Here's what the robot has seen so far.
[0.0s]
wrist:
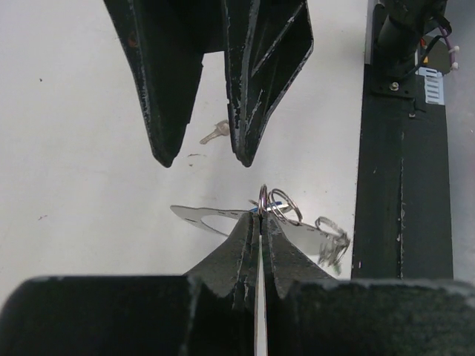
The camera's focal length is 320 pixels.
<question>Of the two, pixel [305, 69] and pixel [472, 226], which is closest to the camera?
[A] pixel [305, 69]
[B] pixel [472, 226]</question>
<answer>[B]</answer>
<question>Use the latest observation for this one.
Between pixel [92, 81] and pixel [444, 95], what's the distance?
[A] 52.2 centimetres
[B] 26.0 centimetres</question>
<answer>[A]</answer>
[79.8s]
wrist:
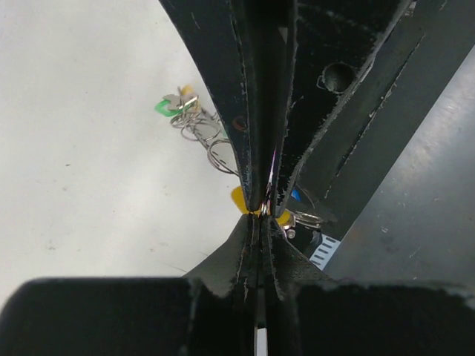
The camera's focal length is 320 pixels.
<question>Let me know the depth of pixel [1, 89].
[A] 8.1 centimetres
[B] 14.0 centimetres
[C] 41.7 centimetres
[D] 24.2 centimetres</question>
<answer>[C]</answer>
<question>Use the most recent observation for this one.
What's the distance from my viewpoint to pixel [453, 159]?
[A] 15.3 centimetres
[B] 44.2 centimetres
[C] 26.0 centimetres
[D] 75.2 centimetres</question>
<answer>[B]</answer>
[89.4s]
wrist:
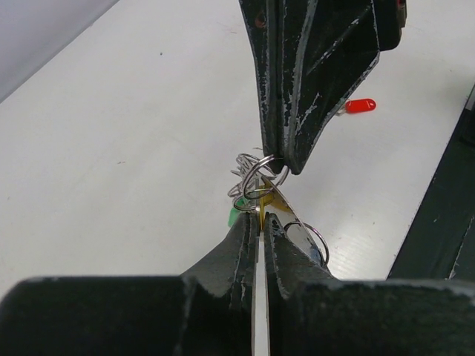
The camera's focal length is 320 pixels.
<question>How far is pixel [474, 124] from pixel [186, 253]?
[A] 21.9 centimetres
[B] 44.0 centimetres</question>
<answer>[B]</answer>
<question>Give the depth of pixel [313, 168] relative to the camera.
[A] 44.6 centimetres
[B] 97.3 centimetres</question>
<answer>[A]</answer>
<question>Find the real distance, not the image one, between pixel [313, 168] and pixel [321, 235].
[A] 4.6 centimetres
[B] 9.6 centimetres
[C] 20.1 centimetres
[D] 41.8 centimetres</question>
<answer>[B]</answer>
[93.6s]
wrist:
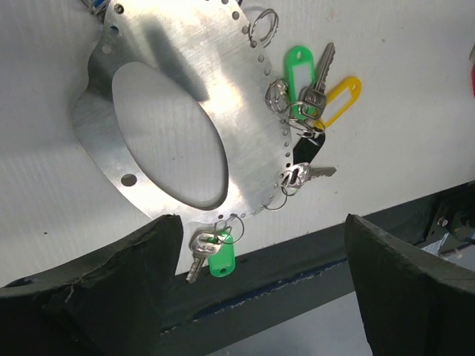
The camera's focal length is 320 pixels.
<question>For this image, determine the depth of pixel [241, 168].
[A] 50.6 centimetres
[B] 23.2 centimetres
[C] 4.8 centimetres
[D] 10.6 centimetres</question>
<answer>[B]</answer>
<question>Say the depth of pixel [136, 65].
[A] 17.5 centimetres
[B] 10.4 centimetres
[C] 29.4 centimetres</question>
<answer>[A]</answer>
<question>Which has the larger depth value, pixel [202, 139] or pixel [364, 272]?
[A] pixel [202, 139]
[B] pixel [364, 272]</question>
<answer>[A]</answer>
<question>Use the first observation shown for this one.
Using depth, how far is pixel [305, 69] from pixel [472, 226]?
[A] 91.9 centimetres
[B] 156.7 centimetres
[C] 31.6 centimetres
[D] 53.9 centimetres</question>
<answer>[C]</answer>
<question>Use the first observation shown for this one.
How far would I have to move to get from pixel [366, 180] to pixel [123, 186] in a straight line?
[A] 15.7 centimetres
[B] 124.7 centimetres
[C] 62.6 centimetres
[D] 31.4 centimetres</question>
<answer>[D]</answer>
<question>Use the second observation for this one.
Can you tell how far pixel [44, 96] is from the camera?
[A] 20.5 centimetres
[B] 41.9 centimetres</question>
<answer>[B]</answer>
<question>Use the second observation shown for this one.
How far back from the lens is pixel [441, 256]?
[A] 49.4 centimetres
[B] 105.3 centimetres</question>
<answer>[A]</answer>
